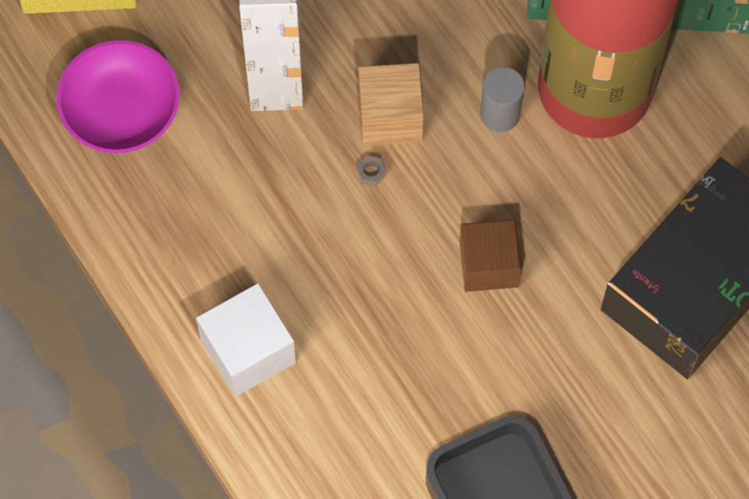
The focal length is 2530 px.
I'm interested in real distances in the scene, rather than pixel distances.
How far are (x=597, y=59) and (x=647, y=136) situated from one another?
0.148 m

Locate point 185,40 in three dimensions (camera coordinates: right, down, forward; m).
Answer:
(-0.144, -0.160, 1.934)

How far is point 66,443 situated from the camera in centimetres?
250.3

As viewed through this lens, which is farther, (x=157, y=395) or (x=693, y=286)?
(x=157, y=395)

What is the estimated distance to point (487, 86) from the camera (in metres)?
1.864

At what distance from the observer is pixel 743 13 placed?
1903 mm

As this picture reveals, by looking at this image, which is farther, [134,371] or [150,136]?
[134,371]

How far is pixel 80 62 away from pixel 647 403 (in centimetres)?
49.4

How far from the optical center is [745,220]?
1.820m

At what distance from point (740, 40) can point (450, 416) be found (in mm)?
374

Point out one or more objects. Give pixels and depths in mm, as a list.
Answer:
- cylinder (502, 99): 1860 mm

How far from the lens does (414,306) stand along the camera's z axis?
1.861 metres

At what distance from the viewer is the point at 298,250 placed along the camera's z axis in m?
1.875

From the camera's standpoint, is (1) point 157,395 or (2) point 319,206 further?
(1) point 157,395

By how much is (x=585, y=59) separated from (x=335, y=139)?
222 millimetres

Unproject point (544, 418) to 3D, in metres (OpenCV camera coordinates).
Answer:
(0.123, 0.122, 1.832)

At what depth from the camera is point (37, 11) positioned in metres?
1.936

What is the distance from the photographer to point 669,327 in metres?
1.792
